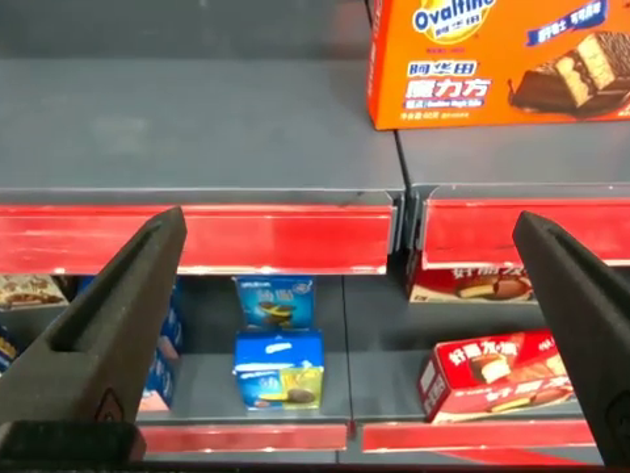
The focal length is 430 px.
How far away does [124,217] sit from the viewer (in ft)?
0.78

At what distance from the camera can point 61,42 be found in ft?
1.10

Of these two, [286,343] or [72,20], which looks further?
[286,343]

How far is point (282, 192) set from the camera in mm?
240

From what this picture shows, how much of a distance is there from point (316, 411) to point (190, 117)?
460mm

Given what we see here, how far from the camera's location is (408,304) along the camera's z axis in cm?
70.1

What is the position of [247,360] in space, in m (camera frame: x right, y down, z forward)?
(-0.079, 0.145, 0.503)

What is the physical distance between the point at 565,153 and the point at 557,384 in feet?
1.24

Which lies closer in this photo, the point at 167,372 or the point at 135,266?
the point at 135,266

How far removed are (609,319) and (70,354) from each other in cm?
10.0

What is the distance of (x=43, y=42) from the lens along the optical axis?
0.34 metres

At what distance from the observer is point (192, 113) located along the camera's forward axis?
28.3 cm

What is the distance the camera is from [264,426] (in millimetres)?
592

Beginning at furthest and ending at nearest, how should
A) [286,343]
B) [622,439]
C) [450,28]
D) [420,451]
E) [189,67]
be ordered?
[420,451] > [286,343] > [189,67] > [450,28] > [622,439]

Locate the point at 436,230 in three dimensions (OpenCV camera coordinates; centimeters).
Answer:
(6.8, -0.3, 23.9)

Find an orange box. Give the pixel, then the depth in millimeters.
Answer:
(534, 59), 233 millimeters

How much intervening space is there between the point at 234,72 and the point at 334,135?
0.10 m

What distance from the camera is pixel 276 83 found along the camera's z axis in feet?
1.00
